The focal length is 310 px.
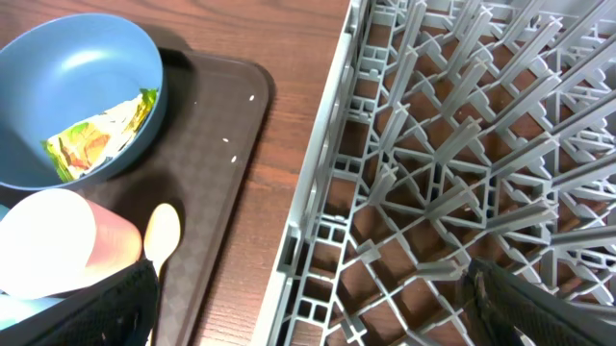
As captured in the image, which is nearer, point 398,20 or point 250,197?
point 250,197

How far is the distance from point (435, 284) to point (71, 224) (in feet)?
0.964

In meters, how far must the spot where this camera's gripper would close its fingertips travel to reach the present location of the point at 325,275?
0.185

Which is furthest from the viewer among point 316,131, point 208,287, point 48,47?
point 48,47

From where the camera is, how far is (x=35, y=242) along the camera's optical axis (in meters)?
0.221

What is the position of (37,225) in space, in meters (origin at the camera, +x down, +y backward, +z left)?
(0.039, -0.226, 0.196)

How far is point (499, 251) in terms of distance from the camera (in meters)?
0.274

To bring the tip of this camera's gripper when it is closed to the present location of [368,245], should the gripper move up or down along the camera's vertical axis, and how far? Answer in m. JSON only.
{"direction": "down", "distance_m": 0.028}

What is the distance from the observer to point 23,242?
0.727 feet

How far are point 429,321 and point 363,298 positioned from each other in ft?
0.185

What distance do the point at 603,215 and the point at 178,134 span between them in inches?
16.18

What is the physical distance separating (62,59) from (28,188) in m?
0.169

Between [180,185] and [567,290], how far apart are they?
1.191 feet

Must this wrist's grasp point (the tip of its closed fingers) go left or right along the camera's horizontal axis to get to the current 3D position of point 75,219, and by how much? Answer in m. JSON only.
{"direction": "left", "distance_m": 0.167}

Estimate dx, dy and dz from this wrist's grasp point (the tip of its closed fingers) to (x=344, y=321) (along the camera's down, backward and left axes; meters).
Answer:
(0.089, -0.162, -0.032)

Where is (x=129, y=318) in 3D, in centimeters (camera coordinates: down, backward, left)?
(3.8, -7.9, 4.5)

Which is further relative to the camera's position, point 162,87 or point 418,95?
point 418,95

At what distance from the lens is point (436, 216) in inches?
10.82

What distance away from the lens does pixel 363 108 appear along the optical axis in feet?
1.062

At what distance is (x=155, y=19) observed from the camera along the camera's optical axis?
0.400 meters

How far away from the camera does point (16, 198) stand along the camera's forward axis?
32.4 centimetres

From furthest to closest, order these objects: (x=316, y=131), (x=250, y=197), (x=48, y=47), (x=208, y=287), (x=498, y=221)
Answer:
(x=48, y=47), (x=250, y=197), (x=208, y=287), (x=498, y=221), (x=316, y=131)

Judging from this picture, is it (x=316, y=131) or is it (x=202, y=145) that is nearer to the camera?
(x=316, y=131)

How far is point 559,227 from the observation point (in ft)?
0.910

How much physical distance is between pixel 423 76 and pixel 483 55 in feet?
0.243

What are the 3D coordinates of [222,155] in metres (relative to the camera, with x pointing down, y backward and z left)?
(-0.017, -0.328, 0.086)

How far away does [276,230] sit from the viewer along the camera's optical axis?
302mm
